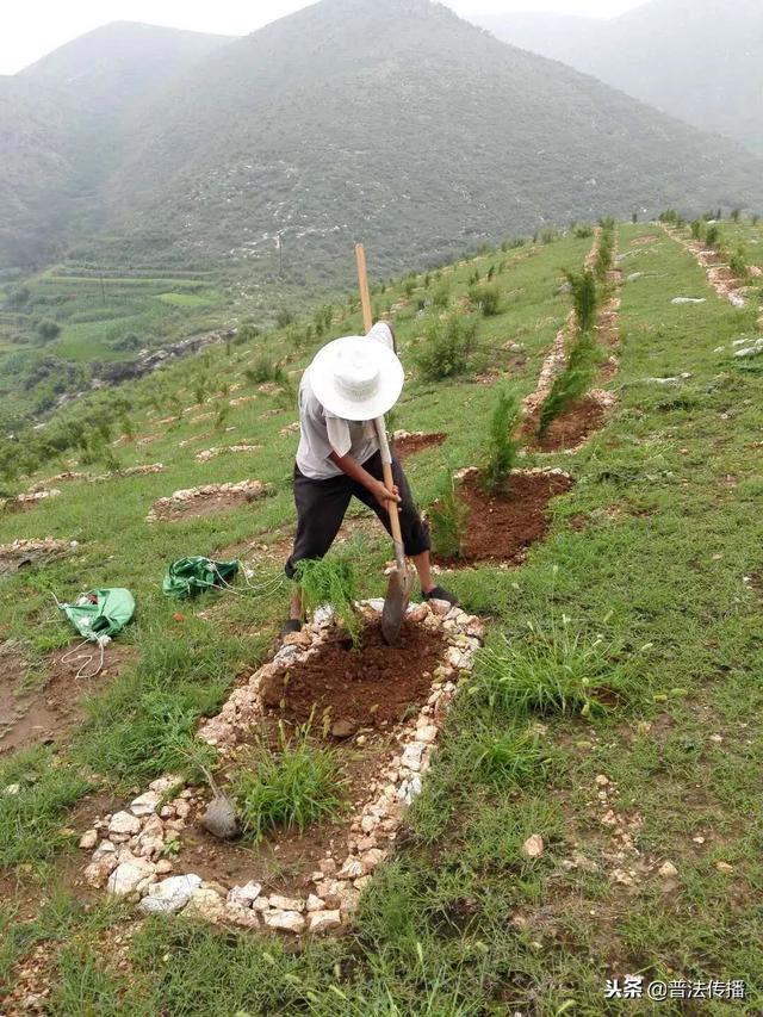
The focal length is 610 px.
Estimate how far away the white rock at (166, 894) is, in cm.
257.8
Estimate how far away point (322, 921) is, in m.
2.44
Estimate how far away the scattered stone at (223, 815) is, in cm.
287.1
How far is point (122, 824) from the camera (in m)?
2.96
